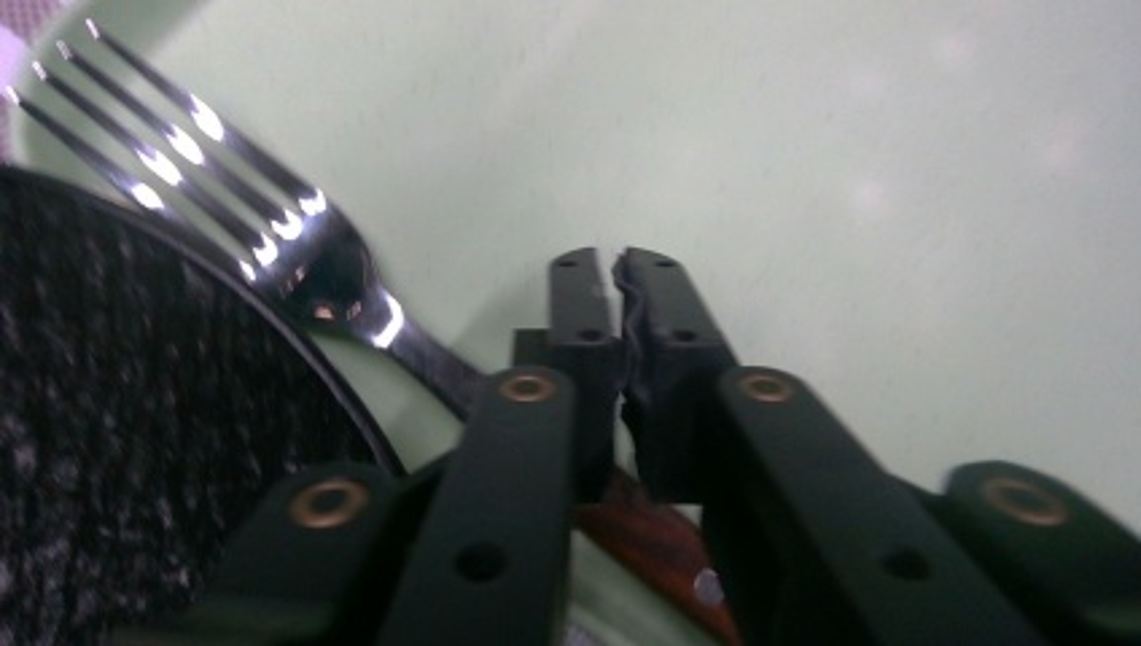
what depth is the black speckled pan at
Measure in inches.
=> Around 3.6 in.
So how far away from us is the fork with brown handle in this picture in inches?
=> Maybe 4.4 in.
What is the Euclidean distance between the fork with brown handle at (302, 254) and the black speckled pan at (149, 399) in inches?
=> Roughly 1.4 in in a straight line.
